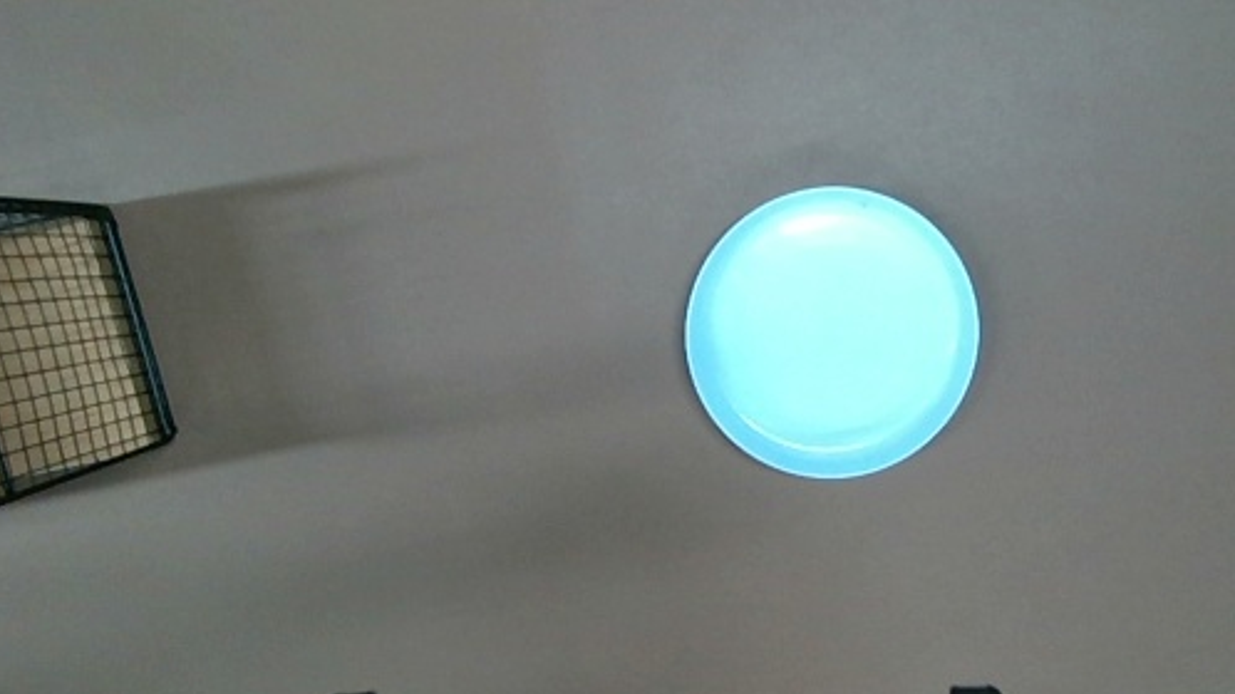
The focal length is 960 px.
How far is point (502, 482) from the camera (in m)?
0.632
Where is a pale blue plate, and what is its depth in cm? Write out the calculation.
Pixel: (832, 333)
Edge pixels: (685, 332), (980, 332)
Size in the image = 980 - 685 = 295 px
Actual size ~ 18.7 cm
Distance = focal length * actual size / size in the image = 960 * 18.7 / 295 = 60.9 cm
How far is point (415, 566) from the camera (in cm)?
64.1
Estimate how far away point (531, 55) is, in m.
0.588
